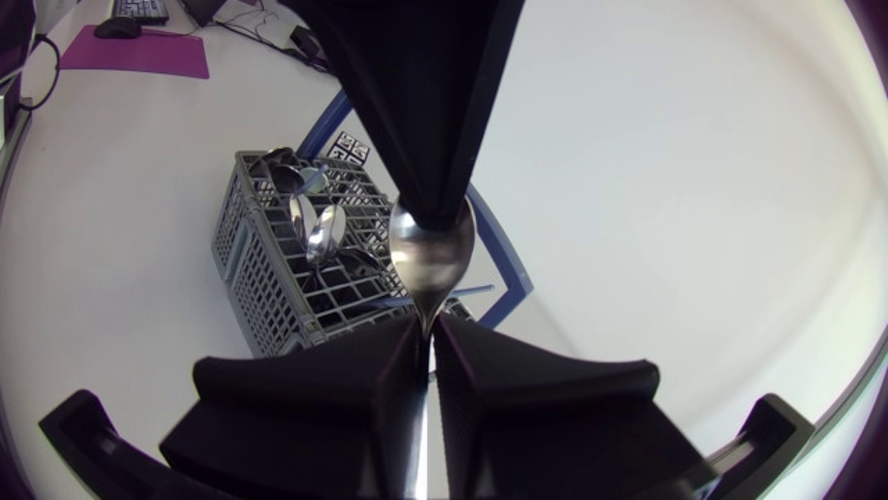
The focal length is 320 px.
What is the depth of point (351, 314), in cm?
19.5
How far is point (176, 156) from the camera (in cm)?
29.7
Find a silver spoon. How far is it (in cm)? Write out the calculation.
Pixel: (432, 257)
Edges: (397, 273), (466, 268)
Size in pixels = √((466 − 397)² + (273 − 268)²) = 69 px
Real size ≈ 2.2 cm
Depth = focal length × real size / size in pixels = 320 × 2.2 / 69 = 10.2 cm
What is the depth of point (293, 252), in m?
0.196
